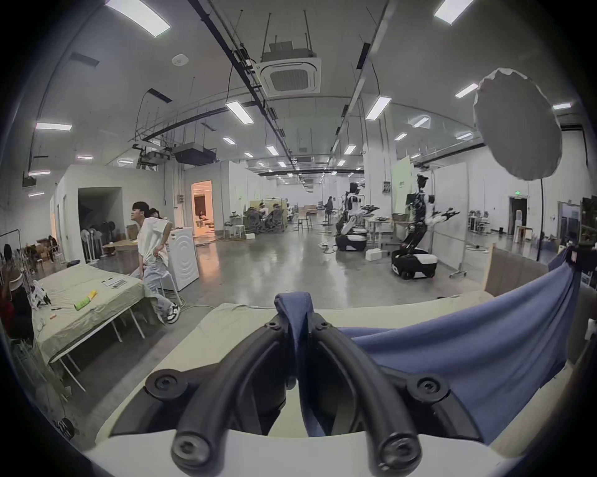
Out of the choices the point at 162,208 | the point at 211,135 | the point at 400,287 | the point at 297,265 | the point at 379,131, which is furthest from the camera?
the point at 211,135

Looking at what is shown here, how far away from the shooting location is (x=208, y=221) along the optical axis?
7.118 metres

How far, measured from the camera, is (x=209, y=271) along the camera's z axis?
2948 millimetres

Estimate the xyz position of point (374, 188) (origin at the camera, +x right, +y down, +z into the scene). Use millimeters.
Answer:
(2635, -1780, 5603)

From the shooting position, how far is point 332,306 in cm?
181.6

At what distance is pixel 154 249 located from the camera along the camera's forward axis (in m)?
1.424

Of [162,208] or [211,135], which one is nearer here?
[162,208]

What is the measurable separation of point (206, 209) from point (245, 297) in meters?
6.356

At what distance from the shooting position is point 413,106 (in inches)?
190.34

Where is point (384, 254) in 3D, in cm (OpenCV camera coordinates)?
(179.2, 31.1, 341.4)

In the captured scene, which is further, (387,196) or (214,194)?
(214,194)

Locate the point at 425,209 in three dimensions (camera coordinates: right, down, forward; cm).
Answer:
(179.0, -42.6, 205.5)

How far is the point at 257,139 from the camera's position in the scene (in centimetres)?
747.5

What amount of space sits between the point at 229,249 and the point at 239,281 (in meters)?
2.287

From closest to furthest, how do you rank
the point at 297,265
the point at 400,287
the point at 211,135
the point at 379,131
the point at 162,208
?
the point at 400,287
the point at 297,265
the point at 379,131
the point at 162,208
the point at 211,135

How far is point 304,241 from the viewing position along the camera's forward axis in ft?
17.437

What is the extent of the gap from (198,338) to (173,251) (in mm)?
1767

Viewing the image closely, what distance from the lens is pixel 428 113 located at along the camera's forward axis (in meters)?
4.908

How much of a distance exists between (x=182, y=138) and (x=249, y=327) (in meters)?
8.346

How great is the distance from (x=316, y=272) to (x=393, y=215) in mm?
2147

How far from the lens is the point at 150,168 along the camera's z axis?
17.550ft

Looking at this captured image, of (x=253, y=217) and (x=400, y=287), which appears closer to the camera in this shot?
(x=400, y=287)

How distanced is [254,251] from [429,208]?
3.829m
